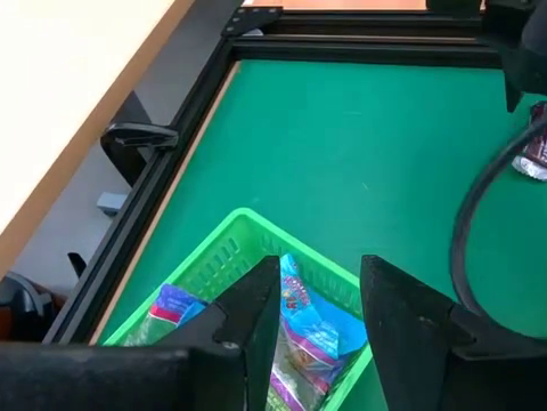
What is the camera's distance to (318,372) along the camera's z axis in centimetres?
18.1

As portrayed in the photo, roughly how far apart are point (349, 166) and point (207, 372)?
0.928 feet

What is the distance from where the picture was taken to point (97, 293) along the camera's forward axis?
0.27 m

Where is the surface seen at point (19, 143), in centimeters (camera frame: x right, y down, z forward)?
(-25.5, -6.2, 36.8)

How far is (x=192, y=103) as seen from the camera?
36.7 cm

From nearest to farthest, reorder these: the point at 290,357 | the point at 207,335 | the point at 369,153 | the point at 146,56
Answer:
the point at 207,335 → the point at 290,357 → the point at 369,153 → the point at 146,56

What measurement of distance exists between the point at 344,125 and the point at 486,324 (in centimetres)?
29.2

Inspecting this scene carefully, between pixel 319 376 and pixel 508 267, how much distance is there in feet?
0.50

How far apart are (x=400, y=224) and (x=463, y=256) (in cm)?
4.7

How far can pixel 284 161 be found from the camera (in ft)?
1.07

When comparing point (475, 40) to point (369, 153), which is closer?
point (369, 153)

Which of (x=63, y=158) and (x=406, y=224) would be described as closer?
(x=406, y=224)

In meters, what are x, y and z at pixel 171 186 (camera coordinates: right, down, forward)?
(-0.091, -0.017, 0.331)

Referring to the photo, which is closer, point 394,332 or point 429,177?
point 394,332

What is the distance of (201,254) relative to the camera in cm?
21.8

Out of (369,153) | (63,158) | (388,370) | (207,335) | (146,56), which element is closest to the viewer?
(207,335)

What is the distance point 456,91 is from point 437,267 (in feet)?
0.60

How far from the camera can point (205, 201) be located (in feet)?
1.03

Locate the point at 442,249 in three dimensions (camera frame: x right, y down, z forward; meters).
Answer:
(0.118, 0.031, 0.256)

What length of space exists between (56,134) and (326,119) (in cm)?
26.7

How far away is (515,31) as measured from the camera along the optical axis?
0.20 meters

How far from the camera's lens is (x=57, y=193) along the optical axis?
1.138ft

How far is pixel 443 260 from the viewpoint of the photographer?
251mm
